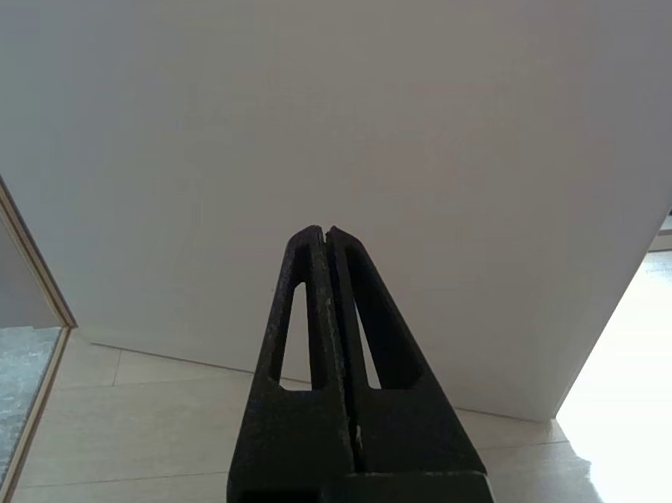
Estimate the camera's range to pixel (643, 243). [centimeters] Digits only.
62.4
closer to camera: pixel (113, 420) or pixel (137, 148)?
pixel (137, 148)
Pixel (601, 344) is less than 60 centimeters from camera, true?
no
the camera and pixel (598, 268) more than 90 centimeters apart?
no
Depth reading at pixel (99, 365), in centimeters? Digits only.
94.4
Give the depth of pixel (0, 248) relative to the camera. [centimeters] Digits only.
83.7
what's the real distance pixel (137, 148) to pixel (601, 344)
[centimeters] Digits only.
93.9
